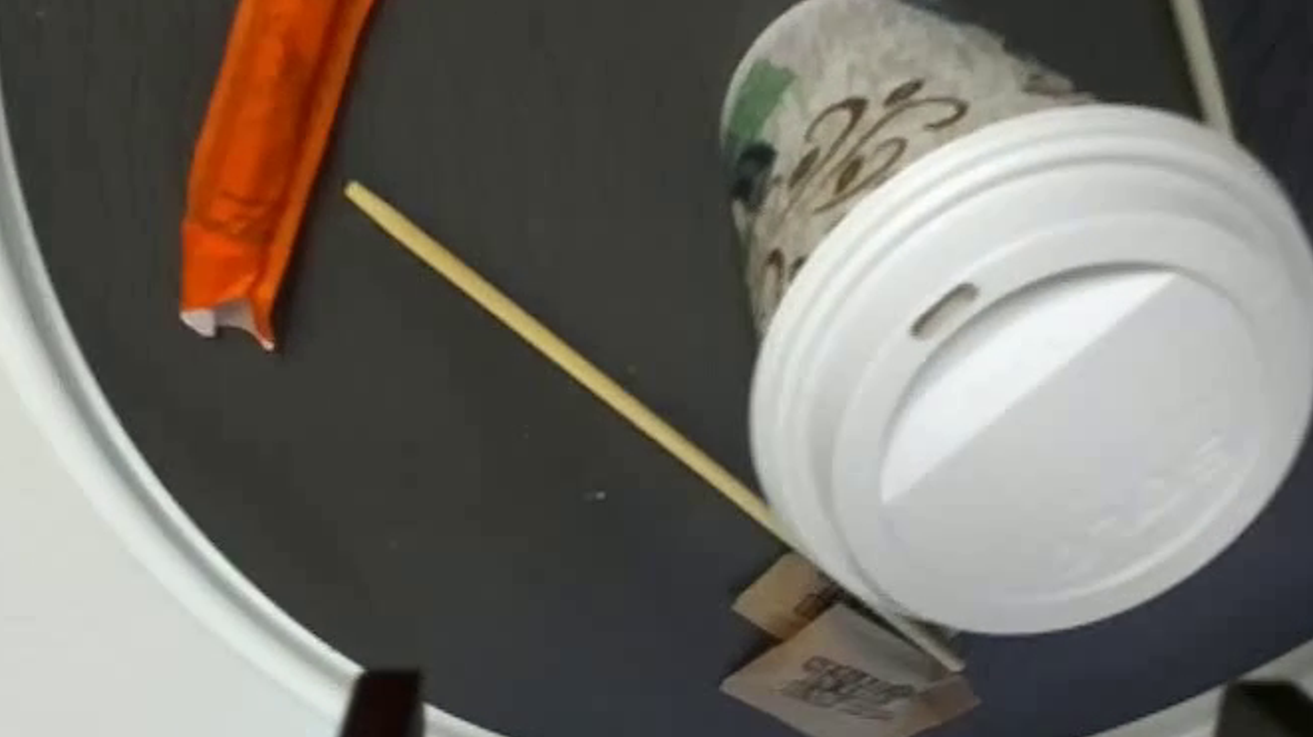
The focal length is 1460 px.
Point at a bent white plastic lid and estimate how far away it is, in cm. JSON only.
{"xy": [1045, 332], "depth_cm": 21.7}
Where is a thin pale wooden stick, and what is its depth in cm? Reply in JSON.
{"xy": [382, 213], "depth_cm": 32.3}
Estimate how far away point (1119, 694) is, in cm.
45.8
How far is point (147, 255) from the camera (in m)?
0.329
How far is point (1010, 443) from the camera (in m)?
0.226
